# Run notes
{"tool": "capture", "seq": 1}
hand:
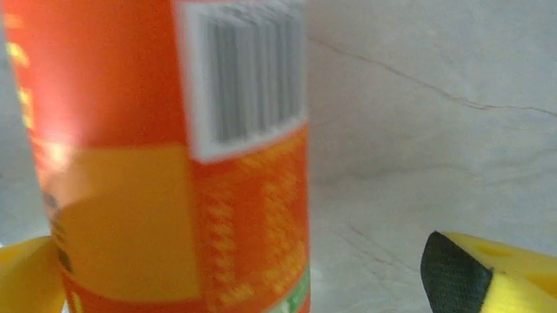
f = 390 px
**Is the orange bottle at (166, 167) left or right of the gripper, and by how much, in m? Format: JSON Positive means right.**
{"right_m": -0.014}

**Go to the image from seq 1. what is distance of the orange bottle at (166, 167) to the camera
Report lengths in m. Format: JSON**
{"answer_m": 0.066}

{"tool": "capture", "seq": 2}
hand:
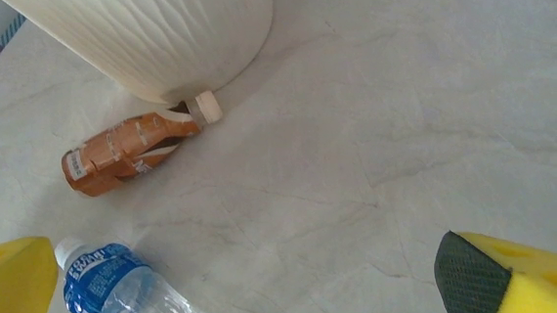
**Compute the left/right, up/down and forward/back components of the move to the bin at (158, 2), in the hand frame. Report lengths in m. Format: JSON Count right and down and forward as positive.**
{"right_m": -0.065, "down_m": -0.017, "forward_m": 0.232}

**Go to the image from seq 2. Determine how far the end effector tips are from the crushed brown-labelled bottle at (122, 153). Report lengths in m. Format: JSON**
{"answer_m": 0.297}

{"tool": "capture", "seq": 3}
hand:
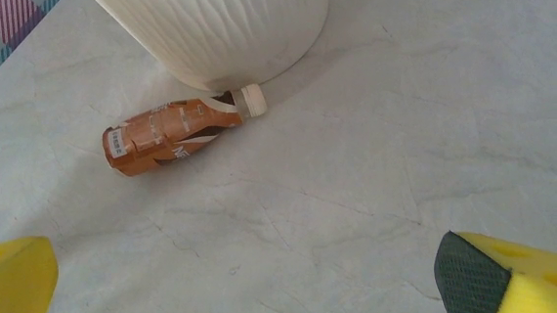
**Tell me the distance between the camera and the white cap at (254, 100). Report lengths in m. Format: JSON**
{"answer_m": 0.380}

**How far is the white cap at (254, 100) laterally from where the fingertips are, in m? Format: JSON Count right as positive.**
{"right_m": 0.012}

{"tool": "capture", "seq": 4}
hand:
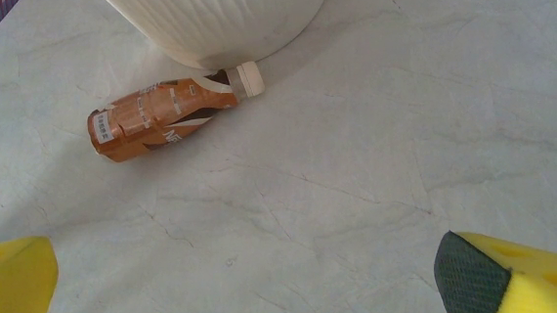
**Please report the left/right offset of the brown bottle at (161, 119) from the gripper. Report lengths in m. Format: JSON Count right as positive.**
{"right_m": -0.071}

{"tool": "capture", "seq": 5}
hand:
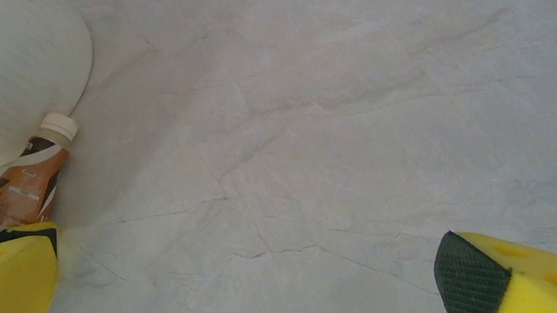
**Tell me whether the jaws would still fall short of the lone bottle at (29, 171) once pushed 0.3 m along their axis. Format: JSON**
{"answer": false}

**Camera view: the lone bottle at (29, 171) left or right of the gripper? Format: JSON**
{"answer": "left"}

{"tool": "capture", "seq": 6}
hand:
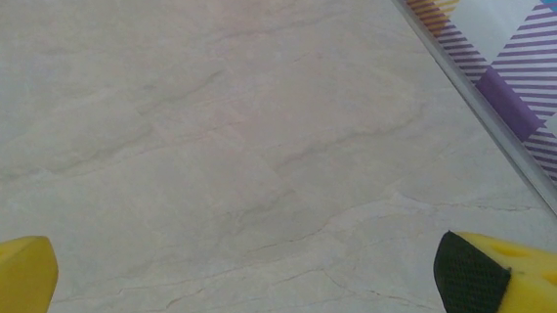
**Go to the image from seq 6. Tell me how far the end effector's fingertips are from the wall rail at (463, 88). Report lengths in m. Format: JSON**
{"answer_m": 0.416}

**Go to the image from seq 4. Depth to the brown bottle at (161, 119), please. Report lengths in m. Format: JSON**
{"answer_m": 0.339}

